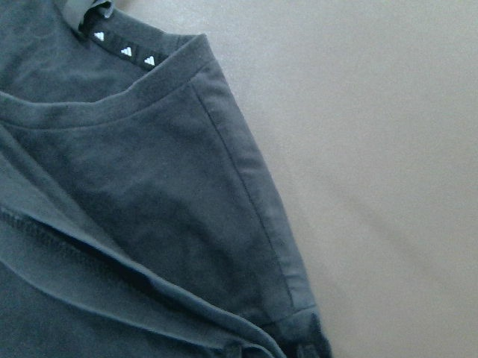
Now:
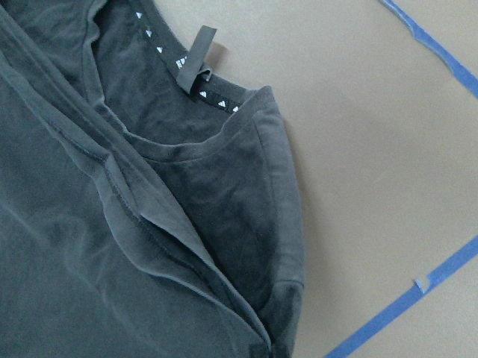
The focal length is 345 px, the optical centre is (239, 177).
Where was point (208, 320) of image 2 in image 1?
out of view
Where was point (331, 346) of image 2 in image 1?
out of view
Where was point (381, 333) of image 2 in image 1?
out of view
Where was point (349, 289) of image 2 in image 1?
out of view
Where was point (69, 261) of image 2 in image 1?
out of view
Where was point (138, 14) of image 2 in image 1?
out of view
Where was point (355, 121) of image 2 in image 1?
out of view
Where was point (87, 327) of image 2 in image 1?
out of view
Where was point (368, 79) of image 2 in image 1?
out of view
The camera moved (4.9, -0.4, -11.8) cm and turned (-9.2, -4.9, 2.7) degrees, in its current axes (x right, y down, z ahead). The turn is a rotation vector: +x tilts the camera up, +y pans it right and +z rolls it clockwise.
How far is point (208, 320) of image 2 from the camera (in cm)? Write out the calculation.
Match in image 1: out of view, so can't triangulate
Depth by eye ≈ 24.5 cm
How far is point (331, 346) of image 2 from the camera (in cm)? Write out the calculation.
Match in image 1: out of view, so can't triangulate
Depth by eye ≈ 26.1 cm
